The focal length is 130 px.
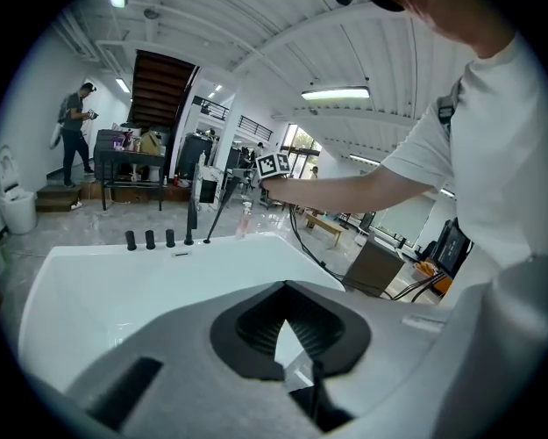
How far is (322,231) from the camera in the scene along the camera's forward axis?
11.721ft

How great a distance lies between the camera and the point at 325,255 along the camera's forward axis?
235.7 centimetres

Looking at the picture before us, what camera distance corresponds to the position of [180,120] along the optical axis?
195.3 centimetres

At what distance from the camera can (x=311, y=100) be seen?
2318 mm

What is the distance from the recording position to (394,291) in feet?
5.586

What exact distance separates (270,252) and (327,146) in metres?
4.967

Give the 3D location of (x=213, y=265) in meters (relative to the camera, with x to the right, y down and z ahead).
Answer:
(-0.337, 0.256, 0.685)

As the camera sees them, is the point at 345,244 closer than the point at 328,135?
Yes

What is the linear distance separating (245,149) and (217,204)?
2.054 meters

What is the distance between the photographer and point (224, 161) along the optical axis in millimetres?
2572

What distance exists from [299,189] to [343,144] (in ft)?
16.229

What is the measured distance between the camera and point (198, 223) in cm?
195.1

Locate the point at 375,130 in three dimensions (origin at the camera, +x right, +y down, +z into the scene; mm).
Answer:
(2405, -2143, 2302)

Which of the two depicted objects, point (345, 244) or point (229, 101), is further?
point (229, 101)

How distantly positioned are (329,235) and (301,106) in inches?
138.99

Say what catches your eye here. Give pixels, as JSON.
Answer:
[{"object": "person", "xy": [75, 128]}]

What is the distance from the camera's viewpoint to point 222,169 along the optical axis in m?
2.616

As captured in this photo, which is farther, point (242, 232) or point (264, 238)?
point (264, 238)
